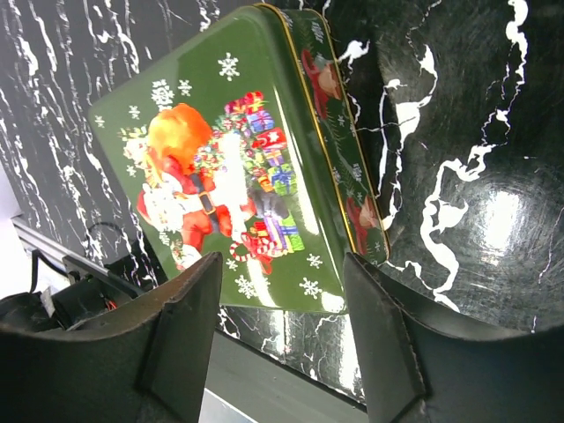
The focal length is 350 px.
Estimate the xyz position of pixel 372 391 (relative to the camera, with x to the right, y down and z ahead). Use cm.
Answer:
(2.6, 5.3, 10.3)

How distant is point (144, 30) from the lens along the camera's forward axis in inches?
11.04

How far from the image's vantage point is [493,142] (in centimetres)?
17.4

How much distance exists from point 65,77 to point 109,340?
418mm

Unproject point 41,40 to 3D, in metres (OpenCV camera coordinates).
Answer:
(-0.266, -0.191, 0.372)

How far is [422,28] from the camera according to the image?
6.79 inches

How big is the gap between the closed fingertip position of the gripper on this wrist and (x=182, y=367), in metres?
0.07

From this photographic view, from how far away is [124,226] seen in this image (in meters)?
0.43

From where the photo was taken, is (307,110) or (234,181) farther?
(234,181)

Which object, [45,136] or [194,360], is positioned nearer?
[194,360]

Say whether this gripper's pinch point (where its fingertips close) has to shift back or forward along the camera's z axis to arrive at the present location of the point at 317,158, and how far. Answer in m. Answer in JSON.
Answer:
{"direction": "forward", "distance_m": 0.023}

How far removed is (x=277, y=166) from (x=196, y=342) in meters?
0.10

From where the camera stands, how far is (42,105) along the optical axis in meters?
0.43

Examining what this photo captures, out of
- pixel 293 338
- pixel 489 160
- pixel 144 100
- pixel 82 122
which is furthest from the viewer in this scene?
pixel 82 122

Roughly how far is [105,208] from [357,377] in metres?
0.36

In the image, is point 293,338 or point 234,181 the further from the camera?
point 293,338

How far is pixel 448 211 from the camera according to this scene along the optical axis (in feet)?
0.66

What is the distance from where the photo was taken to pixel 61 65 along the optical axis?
1.216ft

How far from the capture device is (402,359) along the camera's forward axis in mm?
76

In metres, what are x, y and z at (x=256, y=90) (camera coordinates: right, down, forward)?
(-0.014, -0.061, 0.168)

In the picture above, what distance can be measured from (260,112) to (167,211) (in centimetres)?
11.2

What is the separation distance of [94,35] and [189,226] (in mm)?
224

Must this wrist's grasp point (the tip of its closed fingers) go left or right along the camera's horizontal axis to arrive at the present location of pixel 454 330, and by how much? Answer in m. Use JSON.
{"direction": "right", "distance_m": 0.035}

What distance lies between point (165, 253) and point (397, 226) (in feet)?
0.57

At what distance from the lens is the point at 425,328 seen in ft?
0.23

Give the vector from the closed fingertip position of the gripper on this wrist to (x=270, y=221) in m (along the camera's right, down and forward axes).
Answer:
(-0.007, -0.016, 0.047)

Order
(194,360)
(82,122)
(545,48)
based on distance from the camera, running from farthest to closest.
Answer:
1. (82,122)
2. (545,48)
3. (194,360)
